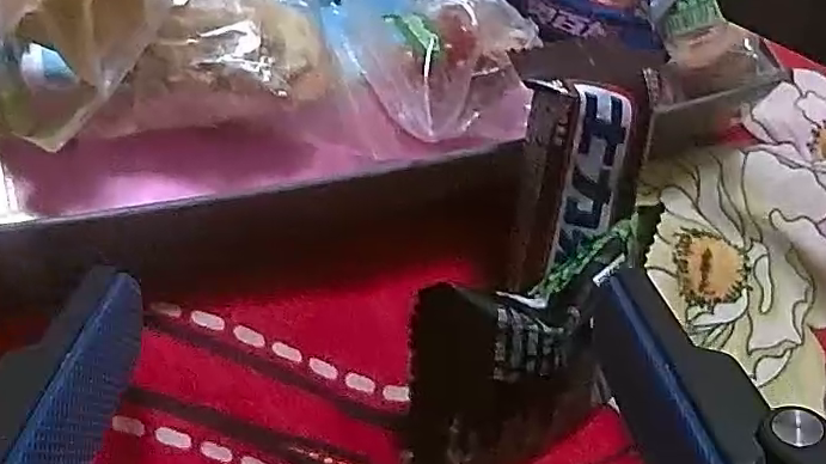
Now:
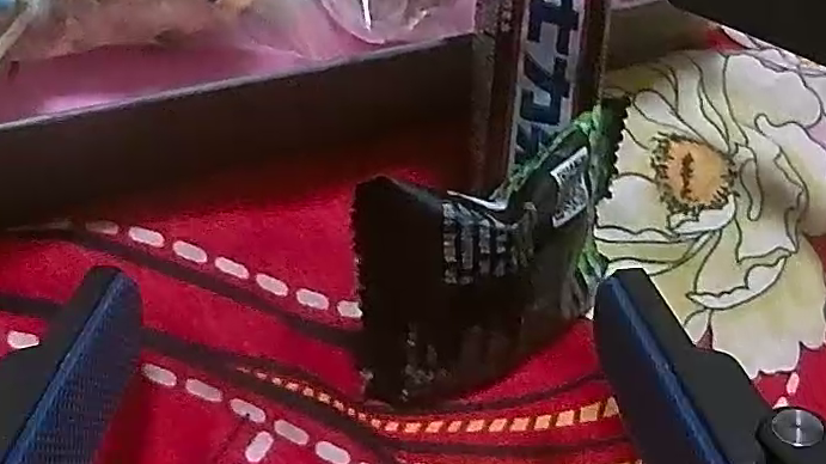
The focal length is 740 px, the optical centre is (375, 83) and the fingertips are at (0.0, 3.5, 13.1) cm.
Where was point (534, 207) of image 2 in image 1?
[578, 311]
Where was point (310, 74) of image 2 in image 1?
[372, 176]
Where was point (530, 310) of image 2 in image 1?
[562, 401]
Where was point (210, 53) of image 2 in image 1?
[270, 142]
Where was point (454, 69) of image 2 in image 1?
[504, 173]
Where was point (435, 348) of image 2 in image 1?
[476, 434]
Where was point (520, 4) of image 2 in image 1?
[574, 120]
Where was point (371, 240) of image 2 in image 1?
[426, 339]
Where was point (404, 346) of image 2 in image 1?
[447, 432]
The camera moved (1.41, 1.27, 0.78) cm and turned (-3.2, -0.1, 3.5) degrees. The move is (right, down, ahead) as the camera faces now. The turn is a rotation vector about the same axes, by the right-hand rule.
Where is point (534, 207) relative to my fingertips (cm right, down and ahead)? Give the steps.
Same point in image 1: (578, 311)
Lens distortion: too large to triangulate
Depth ~ 14.2 cm
Right of the camera = (x - centre x) * depth / focal length = (534 - 375) * 14.2 / 740 = 3.1 cm
Down from the camera = (y - centre y) * depth / focal length = (207 - 83) * 14.2 / 740 = 2.4 cm
From the fingertips = (right, down, depth) - fingertips = (3.1, 2.4, 14.2) - (0.0, 3.5, 13.1) = (3.1, -1.1, 1.1) cm
Between the fingers? maybe
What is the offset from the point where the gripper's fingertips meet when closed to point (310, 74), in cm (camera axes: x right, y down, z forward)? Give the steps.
Same point in image 1: (372, 176)
Lens distortion: small
Without the rotation = (372, 176) rotated by (3.2, 0.1, -3.5) degrees = (378, 134)
Parallax in x = 378 - 310 = 68 px
Pixels from centre = 378 - 375 = 3 px
Depth = (focal length * move right - pixels from centre * move ahead) / parallax = (740 * 1.41 - 3 * 0.78) / 68 = (1043.4 - 2.34) / 68 = 1041.06 / 68 = 15.3 cm
Right of the camera = (x - centre x) * depth / focal length = (310 - 375) * 15.3 / 740 = -1.3 cm
Down from the camera = (y - centre y) * depth / focal length = (74 - 83) * 15.3 / 740 = -0.2 cm
From the fingertips = (right, down, depth) - fingertips = (-1.3, -0.2, 15.3) - (0.0, 3.5, 13.1) = (-1.3, -3.7, 2.2) cm
Between the fingers? no
